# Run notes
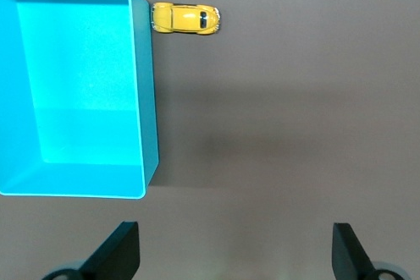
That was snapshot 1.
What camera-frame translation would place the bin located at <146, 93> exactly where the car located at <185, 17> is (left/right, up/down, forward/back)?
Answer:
right by 0.066 m; up by 0.119 m; back by 0.014 m
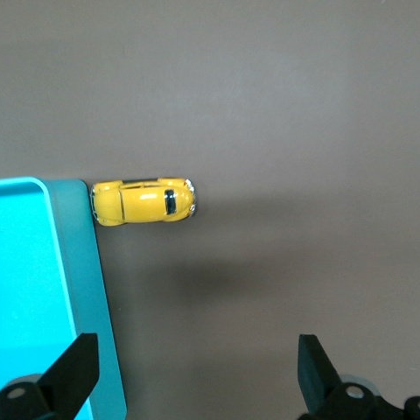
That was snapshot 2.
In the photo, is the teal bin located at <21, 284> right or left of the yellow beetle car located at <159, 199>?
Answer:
left
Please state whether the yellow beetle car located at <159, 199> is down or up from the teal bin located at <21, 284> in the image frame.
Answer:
up
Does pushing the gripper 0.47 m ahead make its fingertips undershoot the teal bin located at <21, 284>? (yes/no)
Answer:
no
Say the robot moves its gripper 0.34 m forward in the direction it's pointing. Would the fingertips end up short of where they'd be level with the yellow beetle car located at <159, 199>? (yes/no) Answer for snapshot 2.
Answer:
no
